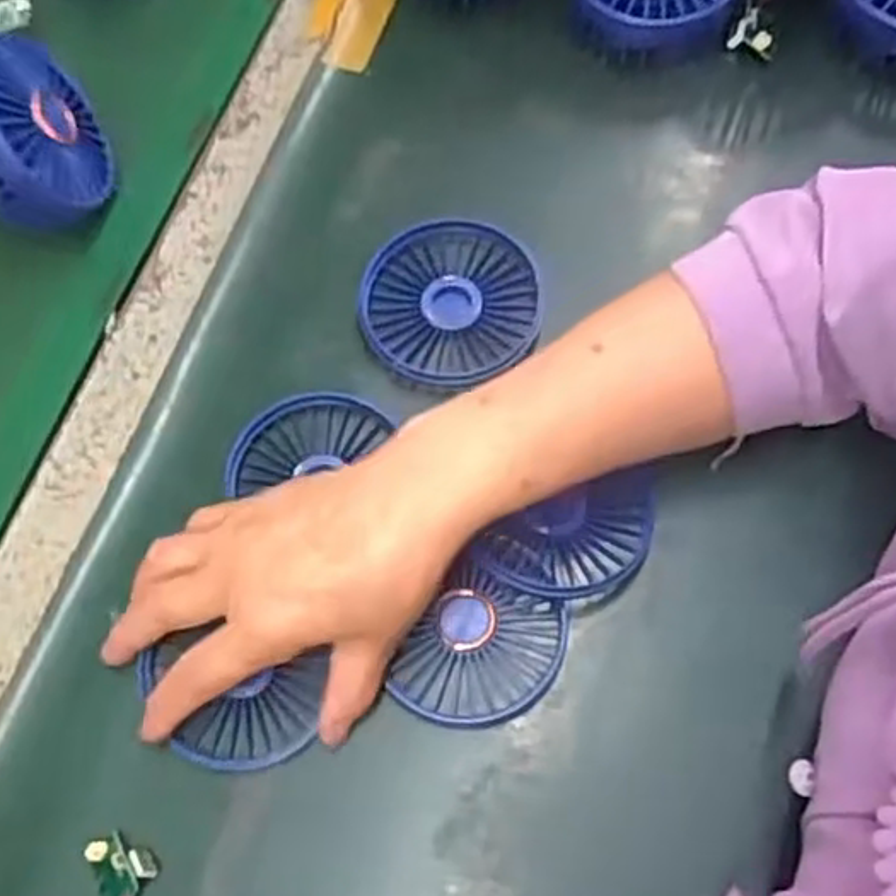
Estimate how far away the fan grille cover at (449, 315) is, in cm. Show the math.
Opposite edges: (356, 305), (541, 305)
Physical size ≈ 9.1 cm
Size in pixels = 541 - 356 = 185 px
Focal length ≈ 1060 px
Depth = focal length * physical size / size in pixels = 1060 * 9.1 / 185 = 52.1 cm
